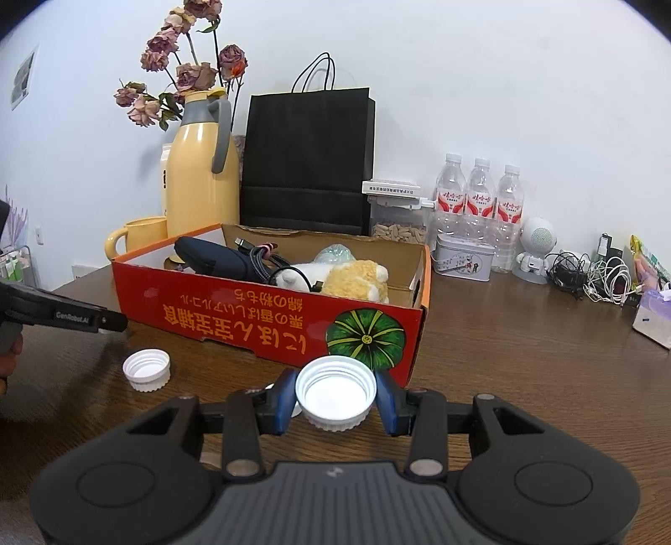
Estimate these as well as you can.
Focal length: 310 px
Question: Is the spot at <335, 202> located more distant from the camera compared to the spot at <153, 208>?
A) No
B) Yes
Answer: A

Question: Find the distance between the spot at <378, 135> and the camera.
A) 159.1 cm
B) 97.1 cm
C) 59.3 cm
D) 36.2 cm
Answer: C

Question: Which one is deeper in the image, the spot at <490, 167> or the spot at <72, 232>?
A) the spot at <490, 167>
B) the spot at <72, 232>
Answer: B

Question: Who's farther from the camera here, the spot at <499, 367> or the spot at <182, 68>?
A) the spot at <182, 68>
B) the spot at <499, 367>
Answer: A

